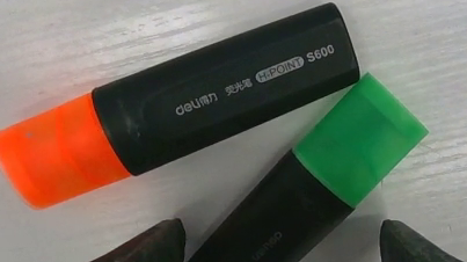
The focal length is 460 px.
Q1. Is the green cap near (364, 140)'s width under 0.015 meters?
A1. no

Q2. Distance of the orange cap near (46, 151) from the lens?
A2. 0.126 meters

